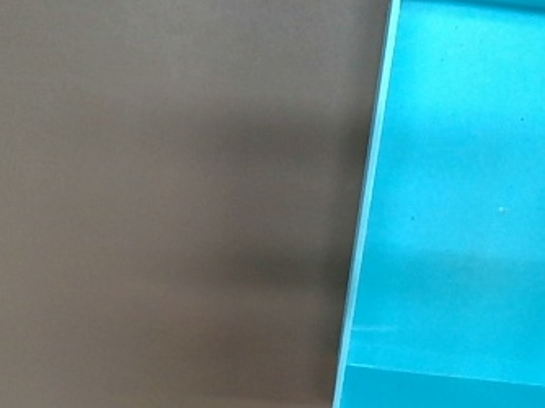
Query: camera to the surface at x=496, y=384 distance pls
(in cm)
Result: Approximately 52.0 centimetres
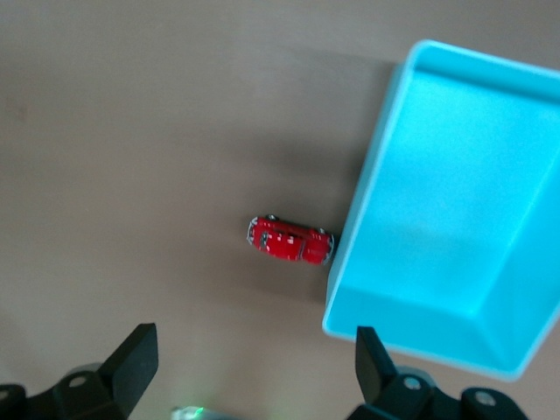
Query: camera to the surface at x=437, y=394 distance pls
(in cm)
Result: Approximately 10.4 centimetres
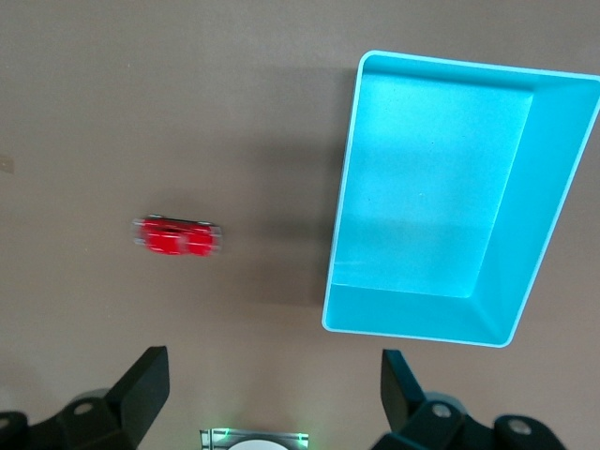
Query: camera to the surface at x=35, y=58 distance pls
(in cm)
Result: Approximately 44.4 centimetres
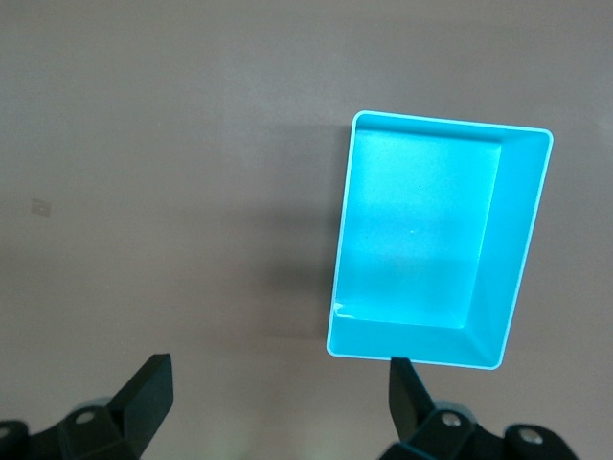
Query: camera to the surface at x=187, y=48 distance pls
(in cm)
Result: Approximately 51.7 centimetres
